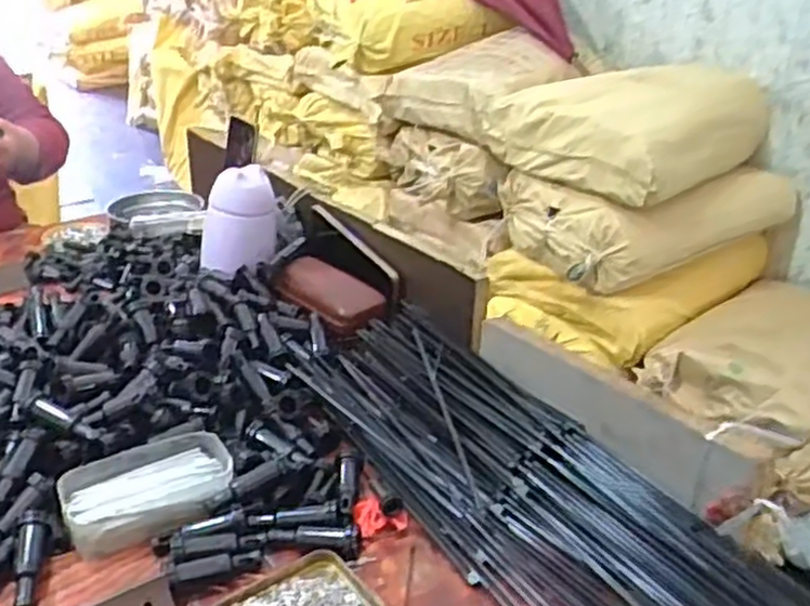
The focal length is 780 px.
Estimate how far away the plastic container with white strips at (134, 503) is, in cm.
58.4
